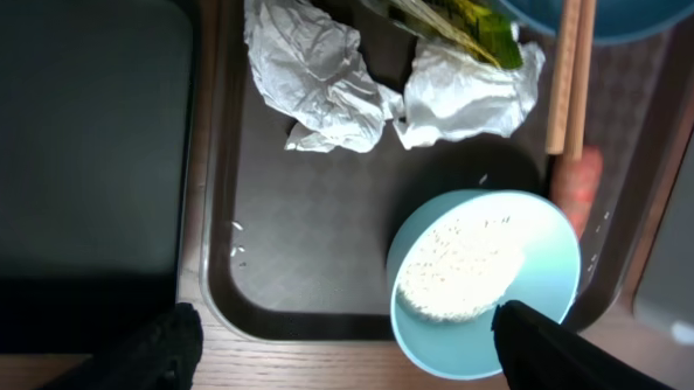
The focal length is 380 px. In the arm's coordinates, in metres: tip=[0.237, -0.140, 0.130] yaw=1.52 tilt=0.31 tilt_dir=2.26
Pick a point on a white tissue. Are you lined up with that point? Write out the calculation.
White tissue: pixel (314, 83)
Going straight down, the gripper lands at: (290, 187)
Error right in the image: about 0.011 m
Error up in the image: about 0.060 m
Image right, in the arm's axes = (cos(yaw), sin(yaw)) = (cos(1.52), sin(1.52)) = (0.051, 0.999)
Image up, in the arm's axes = (-sin(yaw), cos(yaw)) = (-0.999, 0.051)
Move = error right * image right + error up * image up = 0.011 * (0.051, 0.999) + 0.060 * (-0.999, 0.051) = (-0.059, 0.014) m
Goal = tip + move = (0.237, -0.140) + (-0.059, 0.014) = (0.178, -0.126) m
Distance to move = sqrt((-0.059)^2 + 0.014^2) = 0.061 m
Lined up (within 0.02 m)? 0.061 >= 0.02, so no
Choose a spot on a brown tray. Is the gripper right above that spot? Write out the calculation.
Brown tray: pixel (320, 206)
Going straight down, the gripper lands at: (290, 187)
Error right in the image: about 0.019 m
Error up in the image: about -0.012 m
Image right, in the arm's axes = (cos(yaw), sin(yaw)) = (cos(1.52), sin(1.52)) = (0.051, 0.999)
Image up, in the arm's axes = (-sin(yaw), cos(yaw)) = (-0.999, 0.051)
Move = error right * image right + error up * image up = 0.019 * (0.051, 0.999) + (-0.012) * (-0.999, 0.051) = (0.013, 0.018) m
Goal = tip + move = (0.237, -0.140) + (0.013, 0.018) = (0.250, -0.122) m
Distance to move = sqrt(0.013^2 + 0.018^2) = 0.022 m
Lined up (within 0.02 m)? 0.022 >= 0.02, so no
